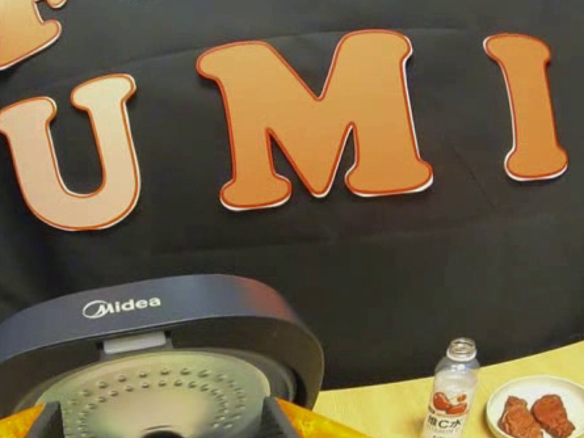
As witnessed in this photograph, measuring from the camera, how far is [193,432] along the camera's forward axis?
0.925 ft

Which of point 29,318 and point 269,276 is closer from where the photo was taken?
point 29,318

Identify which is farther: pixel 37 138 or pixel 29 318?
pixel 37 138

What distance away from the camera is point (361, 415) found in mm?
637

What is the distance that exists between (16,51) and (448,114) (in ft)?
2.774

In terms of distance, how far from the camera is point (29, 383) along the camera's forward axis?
170mm

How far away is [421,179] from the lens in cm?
69.1

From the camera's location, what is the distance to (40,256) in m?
0.831

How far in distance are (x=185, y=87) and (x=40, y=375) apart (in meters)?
0.622

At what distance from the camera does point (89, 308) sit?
0.595ft

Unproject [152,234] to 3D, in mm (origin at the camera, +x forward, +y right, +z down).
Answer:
(743, -256, 31)

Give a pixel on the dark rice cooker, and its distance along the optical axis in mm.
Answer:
(152,379), 230 mm

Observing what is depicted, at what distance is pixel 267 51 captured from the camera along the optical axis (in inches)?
25.69

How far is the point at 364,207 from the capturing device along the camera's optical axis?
711 millimetres

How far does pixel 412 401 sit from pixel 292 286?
32.6cm

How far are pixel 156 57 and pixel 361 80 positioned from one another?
1.172 ft

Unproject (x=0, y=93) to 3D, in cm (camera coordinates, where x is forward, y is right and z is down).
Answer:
(70.2, -59.6, -32.5)
